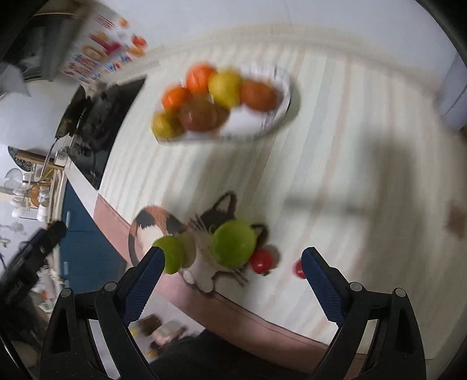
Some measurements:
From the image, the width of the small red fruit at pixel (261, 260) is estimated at 0.031 meters.
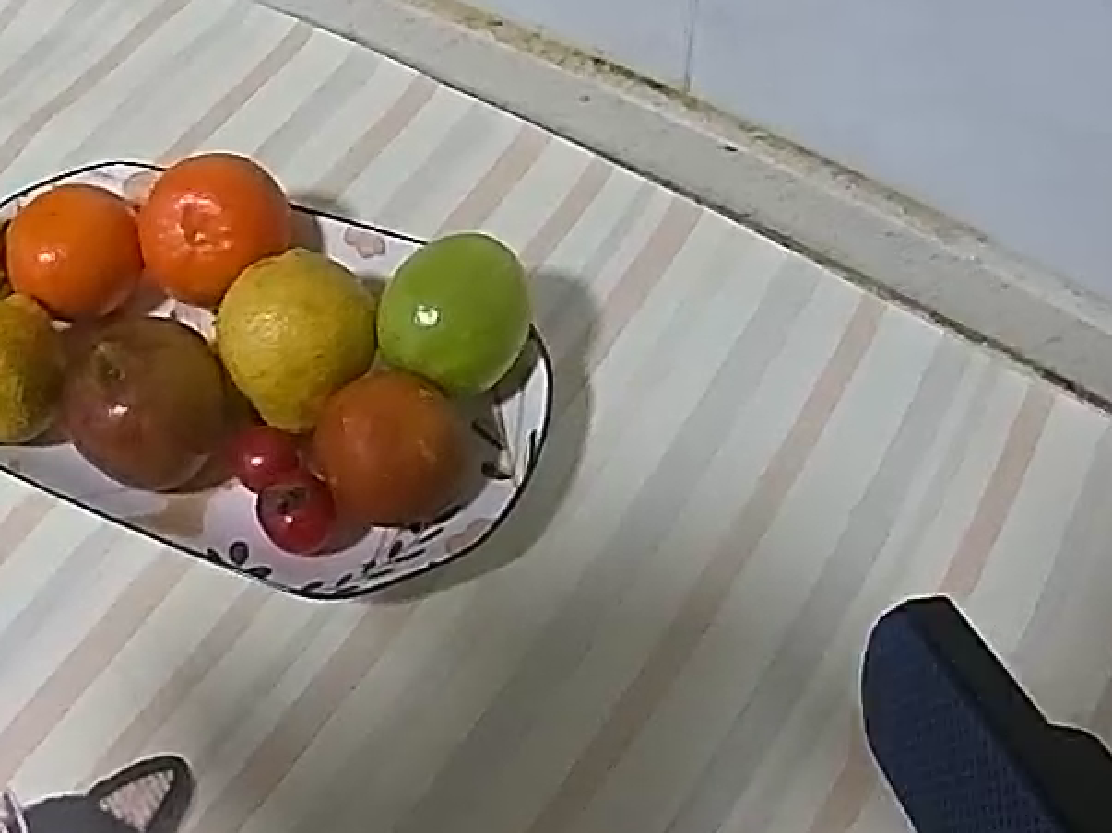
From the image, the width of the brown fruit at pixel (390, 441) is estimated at 0.051 meters.
